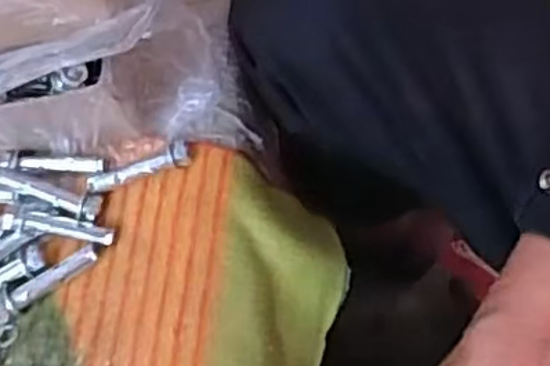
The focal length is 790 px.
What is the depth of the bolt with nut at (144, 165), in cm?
43.1
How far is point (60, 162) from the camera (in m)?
0.430
